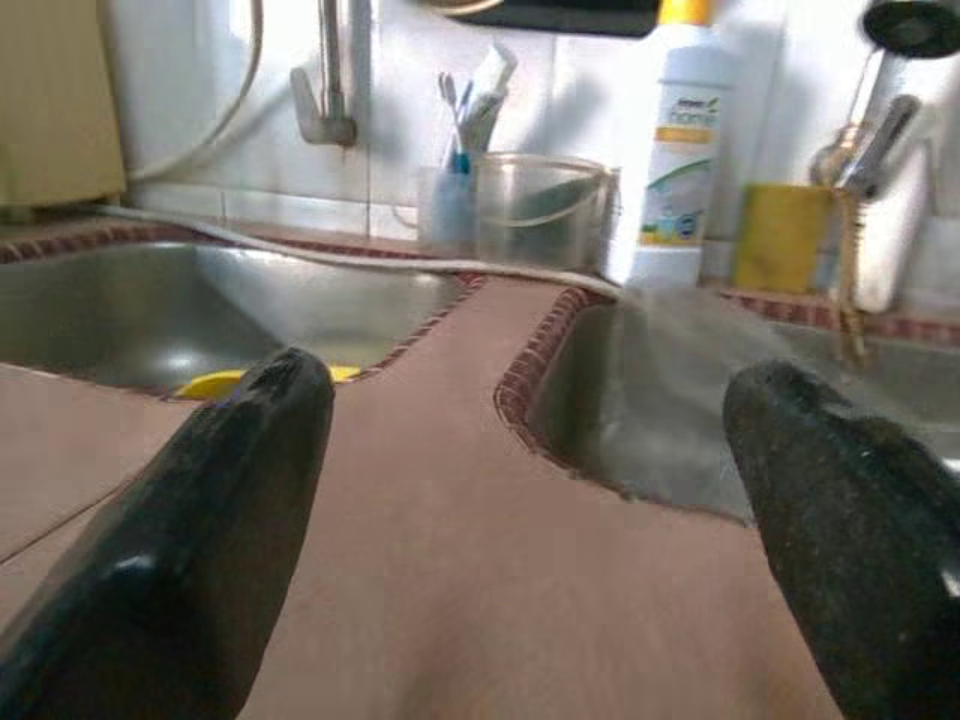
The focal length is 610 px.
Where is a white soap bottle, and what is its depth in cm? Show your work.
Pixel: (668, 183)
Opposite edges: (641, 138), (716, 151)
Apparent span = √((716 − 641)² + (151 − 138)²) = 76 px
Actual span ≈ 6.2 cm
Depth = focal length × actual span / apparent span = 610 × 6.2 / 76 = 49.8 cm
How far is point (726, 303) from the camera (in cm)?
48.7
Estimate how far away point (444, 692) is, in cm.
14.5
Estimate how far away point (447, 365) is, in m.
0.337
